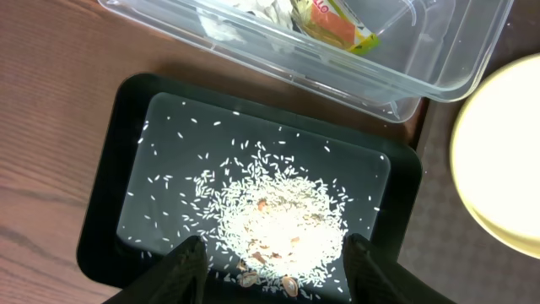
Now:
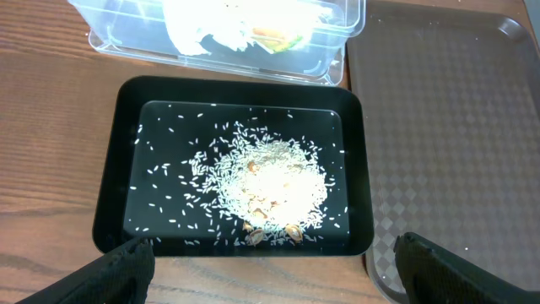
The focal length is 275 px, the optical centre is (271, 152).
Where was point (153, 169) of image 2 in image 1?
[153, 178]
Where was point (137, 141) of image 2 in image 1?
[140, 140]
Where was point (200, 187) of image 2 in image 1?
[201, 211]
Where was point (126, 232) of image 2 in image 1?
[120, 239]
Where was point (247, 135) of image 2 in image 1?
[267, 162]
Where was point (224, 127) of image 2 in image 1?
[243, 147]
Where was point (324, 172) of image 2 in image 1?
[346, 229]
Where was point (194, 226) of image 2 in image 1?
hidden
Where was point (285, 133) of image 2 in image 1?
[314, 171]
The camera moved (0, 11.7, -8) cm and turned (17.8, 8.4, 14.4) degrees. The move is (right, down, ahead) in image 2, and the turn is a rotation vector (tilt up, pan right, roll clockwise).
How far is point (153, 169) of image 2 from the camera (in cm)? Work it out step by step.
In image 1: (153, 178)
Lens distortion: small
With the camera's turn undone = (153, 178) rotated by (-17.8, -8.4, -14.4) degrees = (110, 317)
Disparity in y = 317 - 169 = 148 px
Pixels from centre = 317 - 152 = 165 px
Depth = (focal length × move down - pixels from centre × move ahead) / disparity = (275 × 11.7 - 165 × (-8)) / 148 = (3217.5 - (-1320)) / 148 = 4537.5 / 148 = 30.7 cm
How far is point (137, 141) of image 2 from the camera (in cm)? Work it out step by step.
In image 1: (140, 140)
Lens distortion: small
With the camera's turn undone = (140, 140) rotated by (-17.8, -8.4, -14.4) degrees = (90, 274)
Disparity in y = 274 - 141 = 133 px
Pixels from centre = 274 - 152 = 122 px
Depth = (focal length × move down - pixels from centre × move ahead) / disparity = (275 × 11.7 - 122 × (-8)) / 133 = (3217.5 - (-976)) / 133 = 4193.5 / 133 = 31.5 cm
